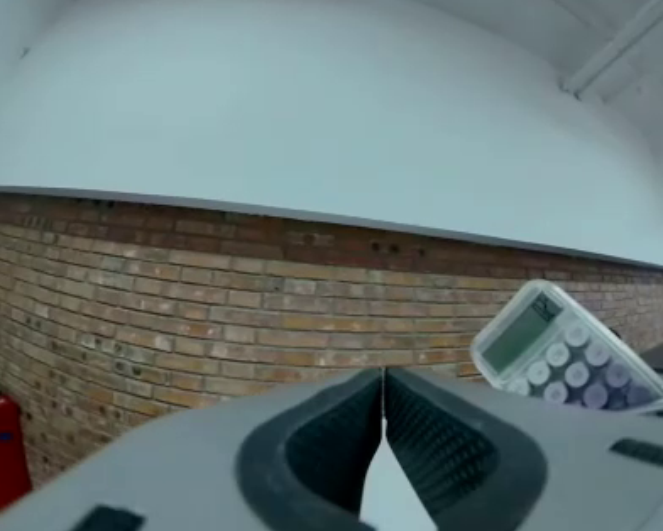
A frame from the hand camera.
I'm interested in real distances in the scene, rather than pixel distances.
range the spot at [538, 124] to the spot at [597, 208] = 0.612 m
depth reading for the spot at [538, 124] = 1.005 m
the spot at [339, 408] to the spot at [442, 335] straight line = 0.917 m
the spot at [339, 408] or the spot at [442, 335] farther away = the spot at [442, 335]
